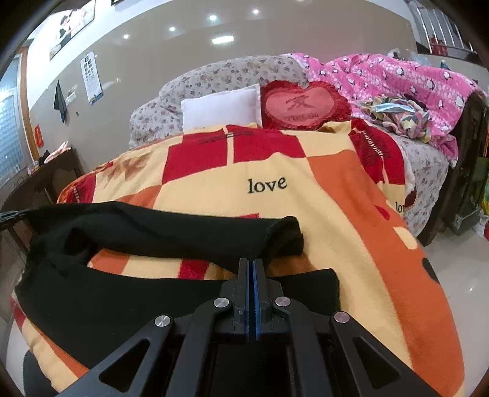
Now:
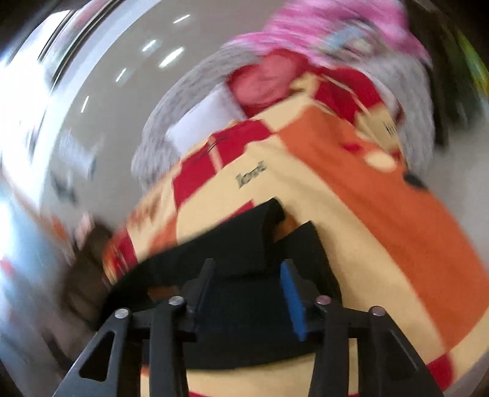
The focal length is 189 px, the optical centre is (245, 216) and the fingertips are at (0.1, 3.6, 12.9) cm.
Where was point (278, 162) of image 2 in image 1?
[305, 188]
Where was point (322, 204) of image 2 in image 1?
[347, 256]
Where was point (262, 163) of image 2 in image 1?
[283, 181]
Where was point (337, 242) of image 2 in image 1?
[352, 301]
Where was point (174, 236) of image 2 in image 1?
[150, 206]
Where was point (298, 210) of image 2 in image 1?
[314, 250]
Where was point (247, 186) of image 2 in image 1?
[259, 195]
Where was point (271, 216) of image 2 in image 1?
[282, 237]
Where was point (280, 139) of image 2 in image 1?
[311, 166]
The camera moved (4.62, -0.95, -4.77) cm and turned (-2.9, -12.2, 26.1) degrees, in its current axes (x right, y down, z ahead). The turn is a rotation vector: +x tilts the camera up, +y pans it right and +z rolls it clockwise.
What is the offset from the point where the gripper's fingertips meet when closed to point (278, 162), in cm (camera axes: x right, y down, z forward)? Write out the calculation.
In image 1: (305, 188)
Lens distortion: small
With the camera's turn undone = (305, 188) rotated by (2.9, 12.2, -26.1) degrees = (329, 140)
Shift in x = 329 - 278 = 51 px
Pixels from centre = 329 - 245 = 84 px
Depth = (focal length · move right - pixels from centre · move ahead) / shift = (189 · 4.62 - 84 · (-4.77)) / 51 = (873.18 - (-400.68)) / 51 = 1273.86 / 51 = 25.0 cm
Right of the camera ≈ 4.5 cm
Down from the camera ≈ -7.4 cm
From the fingertips = (right, down, depth) - fingertips = (4.5, -7.4, 25.0) - (0.1, 3.6, 12.9) = (4.4, -11.0, 12.1) cm
Between the fingers? no
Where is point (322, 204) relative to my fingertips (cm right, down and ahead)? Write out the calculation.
In image 1: (347, 256)
Lens distortion: too large to triangulate
Estimated depth ≈ 16.7 cm
Right of the camera ≈ 7.2 cm
Down from the camera ≈ -1.1 cm
From the fingertips = (right, down, depth) - fingertips = (7.2, -1.1, 16.7) - (0.1, 3.6, 12.9) = (7.1, -4.7, 3.8) cm
Between the fingers? no
